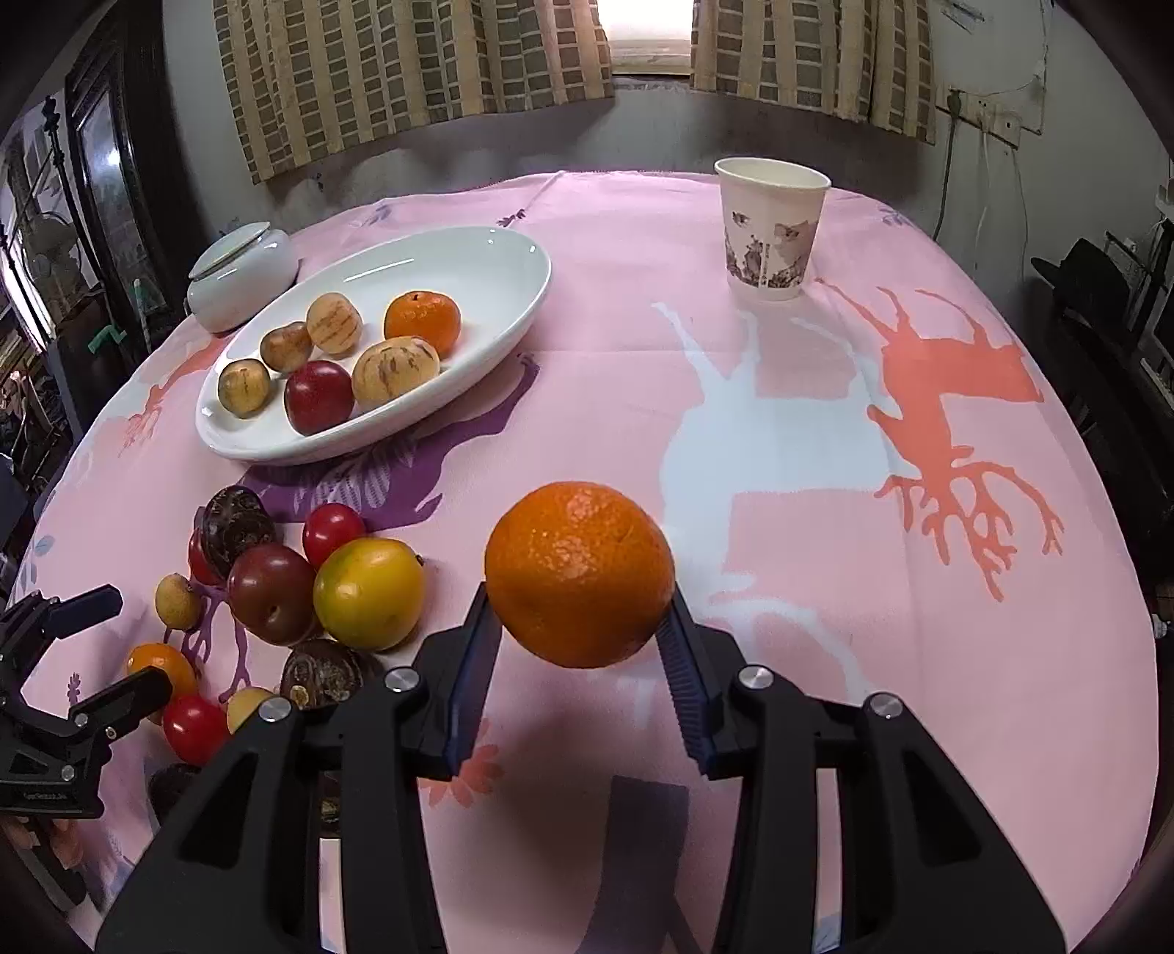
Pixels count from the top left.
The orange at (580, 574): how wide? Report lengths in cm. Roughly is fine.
4 cm.

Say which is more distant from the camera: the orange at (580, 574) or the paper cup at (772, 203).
The paper cup.

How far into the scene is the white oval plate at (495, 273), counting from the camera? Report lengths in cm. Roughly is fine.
29 cm.

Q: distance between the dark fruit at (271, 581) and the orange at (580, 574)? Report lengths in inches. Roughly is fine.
5 in.

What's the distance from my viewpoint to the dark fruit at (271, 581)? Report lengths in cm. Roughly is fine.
13 cm.

